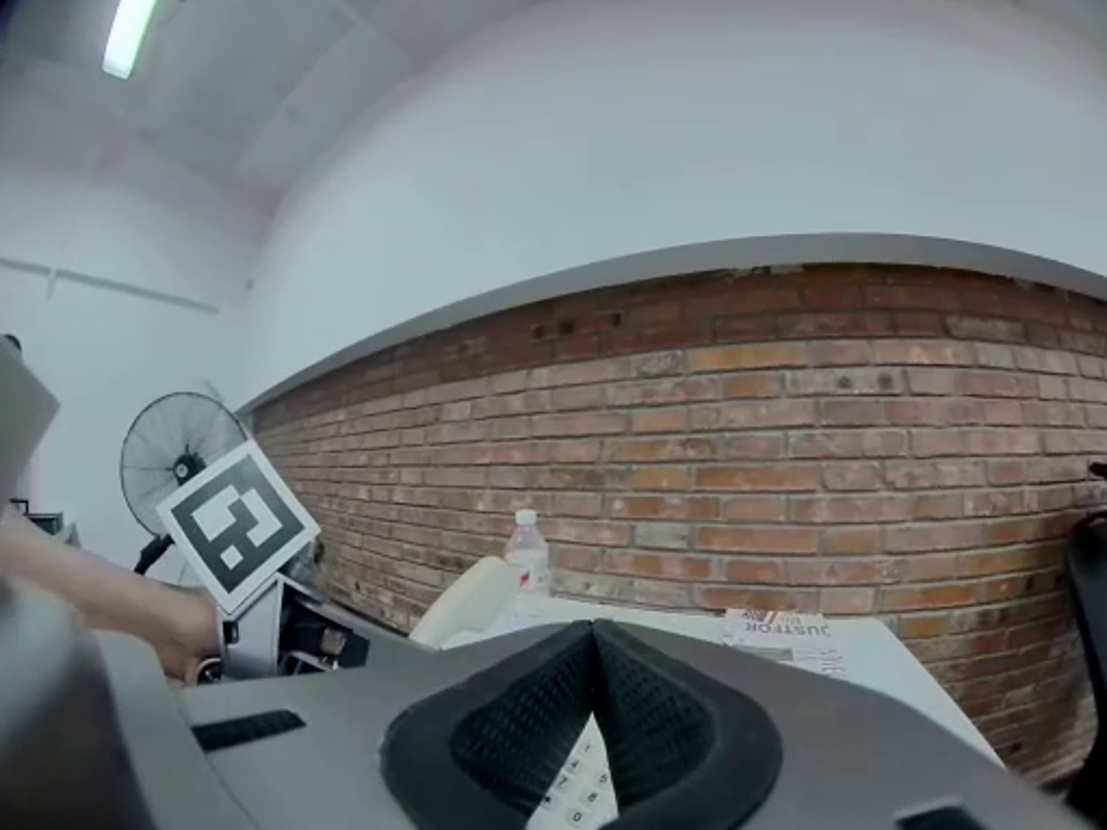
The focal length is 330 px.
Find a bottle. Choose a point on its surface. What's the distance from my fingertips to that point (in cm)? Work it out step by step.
Where the fingertips would meet: pixel (572, 615), depth ≈ 10.7 cm
Bottle: pixel (529, 553), depth ≈ 50.8 cm
Ahead = object depth − fingertip depth = 50.8 − 10.7 = 40.1 cm
Right of the fingertips ≈ -9.4 cm
Down from the fingertips ≈ 9.5 cm
Distance = √(ahead² + right² + down²) = √(40.1² + (-9.4)² + 9.5²) = 42.3 cm
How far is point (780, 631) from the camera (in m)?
0.445
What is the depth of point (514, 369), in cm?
78.4
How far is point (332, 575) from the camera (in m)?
1.121
